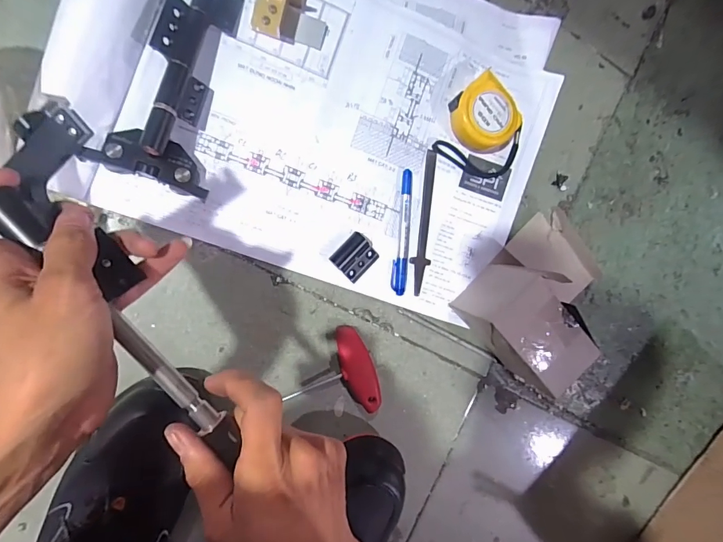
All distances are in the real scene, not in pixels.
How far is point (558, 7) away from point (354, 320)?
40.5cm

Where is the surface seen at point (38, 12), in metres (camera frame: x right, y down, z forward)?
(-0.275, -0.220, 0.358)

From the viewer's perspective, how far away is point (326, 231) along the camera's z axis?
0.43 m

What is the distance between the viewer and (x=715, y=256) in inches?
20.73

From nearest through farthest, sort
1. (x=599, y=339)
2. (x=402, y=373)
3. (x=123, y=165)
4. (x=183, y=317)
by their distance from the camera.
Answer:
(x=123, y=165), (x=183, y=317), (x=402, y=373), (x=599, y=339)

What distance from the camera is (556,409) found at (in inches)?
19.97

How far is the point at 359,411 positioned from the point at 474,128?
1.040ft

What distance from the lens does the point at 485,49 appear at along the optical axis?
1.462 feet

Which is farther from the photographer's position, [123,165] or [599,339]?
[599,339]

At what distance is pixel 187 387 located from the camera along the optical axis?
248mm

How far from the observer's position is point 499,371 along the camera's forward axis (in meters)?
0.49

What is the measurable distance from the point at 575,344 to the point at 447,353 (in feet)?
0.43

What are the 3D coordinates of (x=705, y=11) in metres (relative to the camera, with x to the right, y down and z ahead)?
(0.398, -0.300, 0.486)

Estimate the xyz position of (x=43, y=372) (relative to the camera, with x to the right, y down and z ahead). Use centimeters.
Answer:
(-13.5, 4.3, 17.8)

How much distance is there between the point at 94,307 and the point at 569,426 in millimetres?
522

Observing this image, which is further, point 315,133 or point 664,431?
point 664,431

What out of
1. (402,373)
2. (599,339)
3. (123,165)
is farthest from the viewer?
(599,339)

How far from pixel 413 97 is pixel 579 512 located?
0.53 m

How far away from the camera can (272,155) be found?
16.10 inches

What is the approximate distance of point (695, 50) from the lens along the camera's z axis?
19.42 inches

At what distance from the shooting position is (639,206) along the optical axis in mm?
503

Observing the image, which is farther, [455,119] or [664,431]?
[664,431]

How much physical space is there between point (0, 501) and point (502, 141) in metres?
0.46
